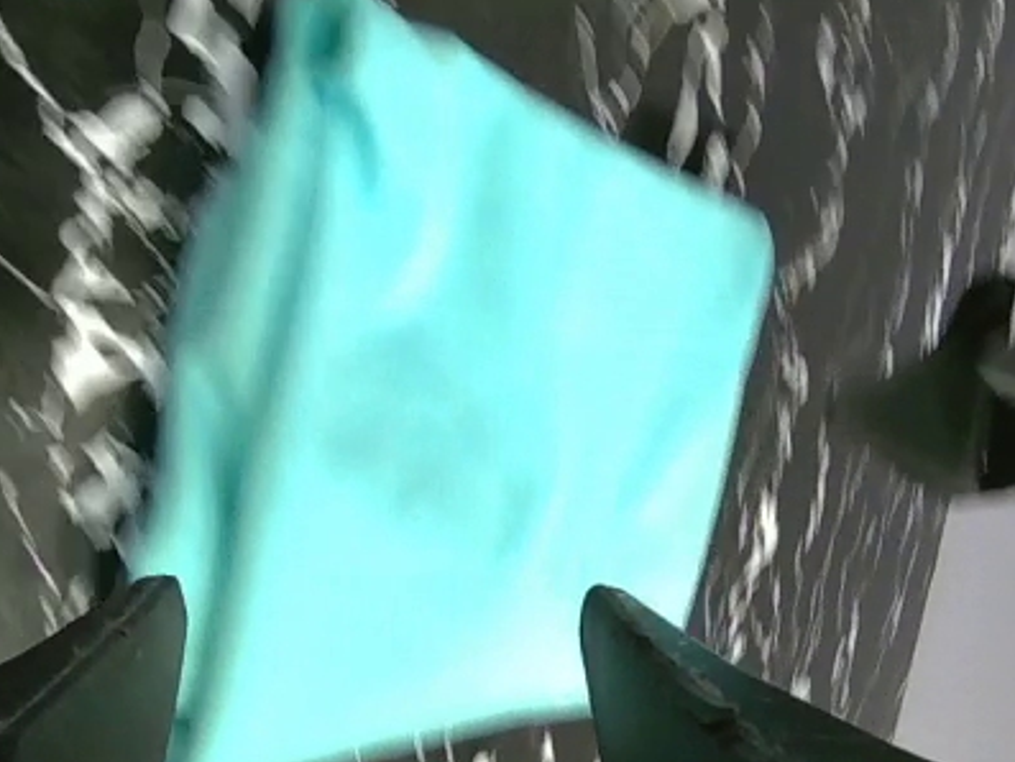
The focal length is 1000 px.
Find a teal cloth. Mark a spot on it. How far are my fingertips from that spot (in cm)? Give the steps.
Where the fingertips would meet: at (382, 612), depth ≈ 14.9 cm
Teal cloth: at (461, 326), depth ≈ 27.8 cm
Forward = object depth - fingertip depth = 27.8 - 14.9 = 12.9 cm
Right of the fingertips ≈ 2.0 cm
Down from the fingertips ≈ -6.3 cm
Distance = √(forward² + right² + down²) = √(12.9² + 2.0² + (-6.3)²) = 14.5 cm
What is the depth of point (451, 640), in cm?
28.9
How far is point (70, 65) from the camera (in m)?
0.214
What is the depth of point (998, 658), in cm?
71.4
